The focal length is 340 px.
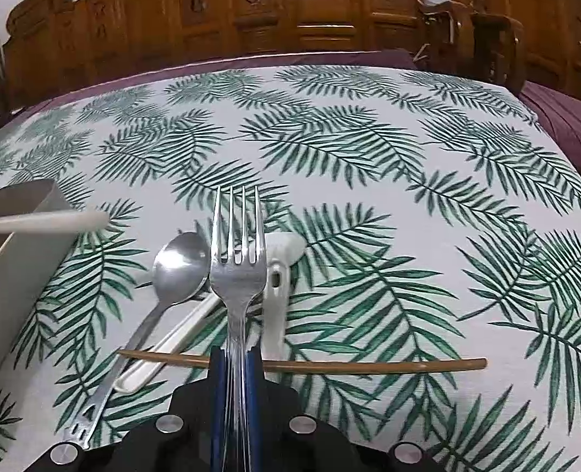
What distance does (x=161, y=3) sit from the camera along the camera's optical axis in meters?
1.073

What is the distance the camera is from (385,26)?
3.241 ft

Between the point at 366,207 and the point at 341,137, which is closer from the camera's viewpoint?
the point at 366,207

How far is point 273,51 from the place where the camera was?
3.663 ft

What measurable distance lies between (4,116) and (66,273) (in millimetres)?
1987

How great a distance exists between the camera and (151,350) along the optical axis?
17.9 cm

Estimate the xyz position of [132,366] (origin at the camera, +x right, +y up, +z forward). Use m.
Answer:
(-0.091, -0.076, 0.171)

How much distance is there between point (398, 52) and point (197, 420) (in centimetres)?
121.1

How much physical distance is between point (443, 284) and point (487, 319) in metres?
0.037

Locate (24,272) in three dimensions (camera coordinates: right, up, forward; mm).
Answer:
(-202, -23, 201)

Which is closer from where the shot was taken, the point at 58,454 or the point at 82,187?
the point at 58,454

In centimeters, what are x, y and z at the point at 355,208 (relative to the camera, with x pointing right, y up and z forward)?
(5.0, 2.1, 26.0)

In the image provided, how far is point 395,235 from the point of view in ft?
0.777

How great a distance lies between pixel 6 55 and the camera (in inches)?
49.26

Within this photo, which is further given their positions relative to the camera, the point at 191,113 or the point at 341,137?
the point at 191,113

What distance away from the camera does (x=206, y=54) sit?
1.162 metres

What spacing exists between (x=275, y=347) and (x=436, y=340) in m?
0.092

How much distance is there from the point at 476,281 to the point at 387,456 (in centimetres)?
17.0

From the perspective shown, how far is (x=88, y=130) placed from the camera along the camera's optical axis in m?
0.480

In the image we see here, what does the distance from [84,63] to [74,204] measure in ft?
4.702

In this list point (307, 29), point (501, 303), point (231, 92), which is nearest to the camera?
point (501, 303)

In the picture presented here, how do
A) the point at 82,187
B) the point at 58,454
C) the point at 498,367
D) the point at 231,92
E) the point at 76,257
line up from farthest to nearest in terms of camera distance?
the point at 231,92
the point at 82,187
the point at 76,257
the point at 498,367
the point at 58,454

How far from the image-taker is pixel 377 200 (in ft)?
0.871
